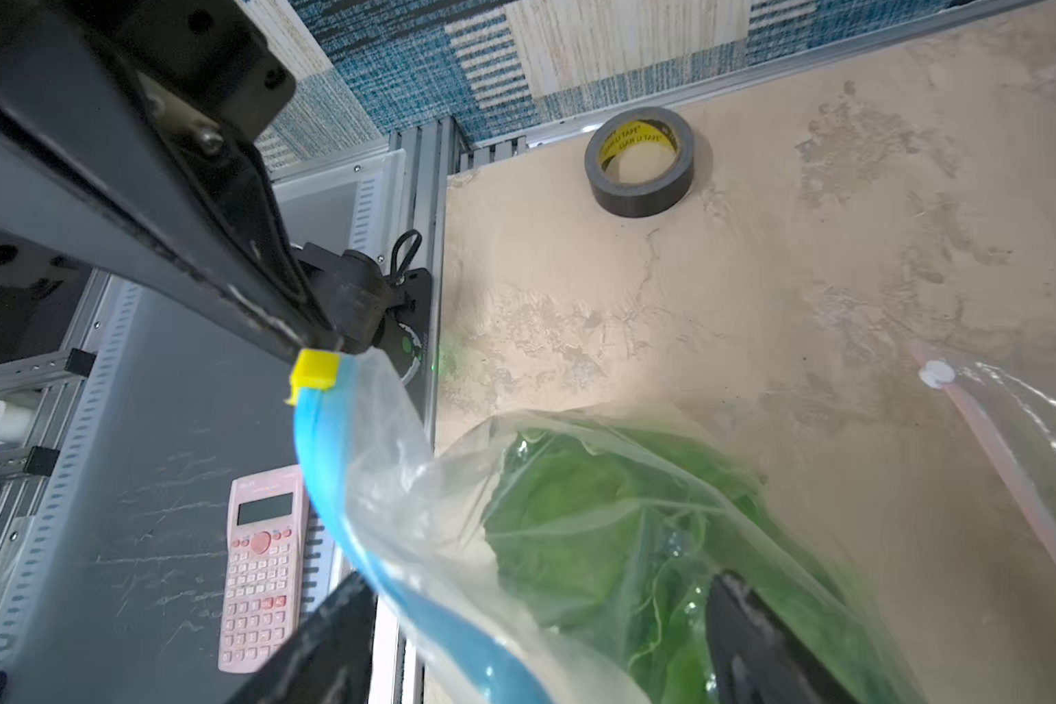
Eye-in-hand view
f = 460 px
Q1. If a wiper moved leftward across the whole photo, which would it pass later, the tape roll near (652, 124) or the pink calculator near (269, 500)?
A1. The pink calculator

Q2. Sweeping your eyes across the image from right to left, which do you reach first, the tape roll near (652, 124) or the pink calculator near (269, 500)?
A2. The tape roll

